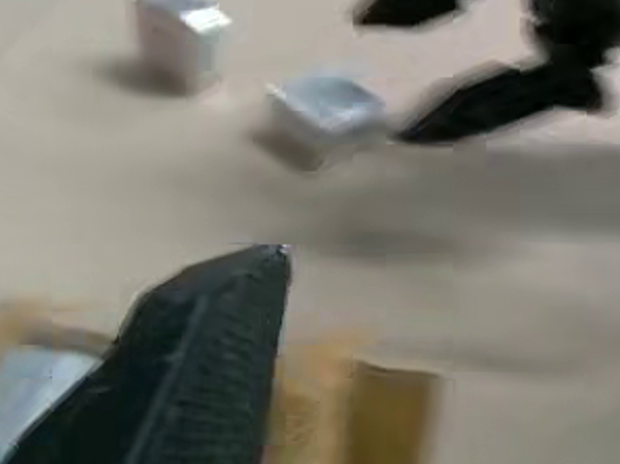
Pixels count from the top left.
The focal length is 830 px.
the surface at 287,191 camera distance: 0.365 meters
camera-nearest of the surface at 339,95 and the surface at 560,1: The surface at 560,1
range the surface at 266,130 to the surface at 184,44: 0.057 meters
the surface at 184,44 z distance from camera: 0.407 meters
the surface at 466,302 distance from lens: 0.311 meters
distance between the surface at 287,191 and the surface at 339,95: 0.054 meters
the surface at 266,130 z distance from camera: 0.402 meters
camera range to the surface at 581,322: 0.302 meters
